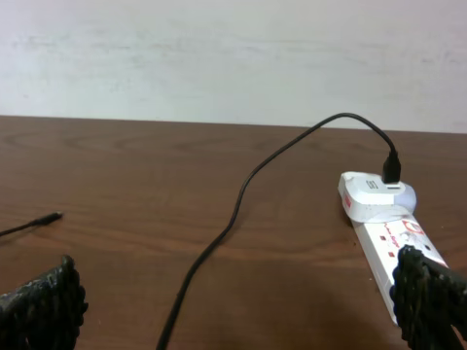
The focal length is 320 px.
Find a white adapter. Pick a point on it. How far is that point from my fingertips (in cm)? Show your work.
Where the fingertips would meet: at (229, 289), depth ~ 9.5 cm
White adapter: at (379, 203), depth ~ 32.3 cm
Ahead = object depth - fingertip depth = 32.3 - 9.5 = 22.8 cm
Right of the fingertips ~ 15.3 cm
Down from the fingertips ~ -0.4 cm
Straight-line distance = sqrt(ahead**2 + right**2 + down**2) = sqrt(22.8**2 + 15.3**2 + (-0.4)**2) = 27.5 cm
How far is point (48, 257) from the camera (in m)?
0.324
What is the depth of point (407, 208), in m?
0.324
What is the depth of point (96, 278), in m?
0.302
